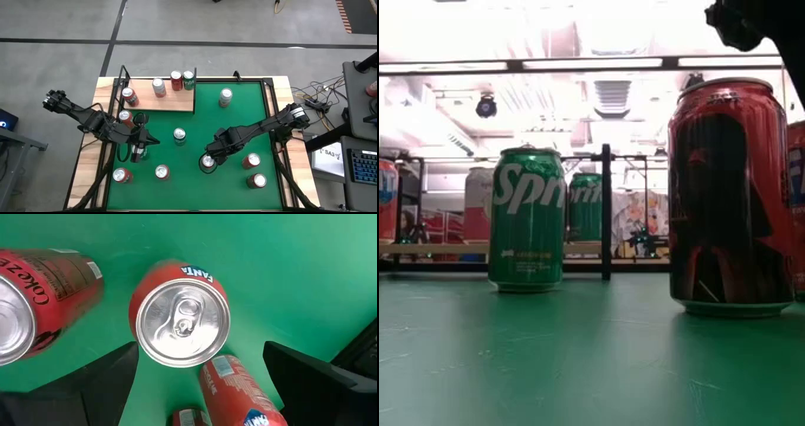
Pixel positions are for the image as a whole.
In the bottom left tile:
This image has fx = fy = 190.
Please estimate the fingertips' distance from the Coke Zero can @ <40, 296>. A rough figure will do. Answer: 9 centimetres.
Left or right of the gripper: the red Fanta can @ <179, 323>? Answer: Left.
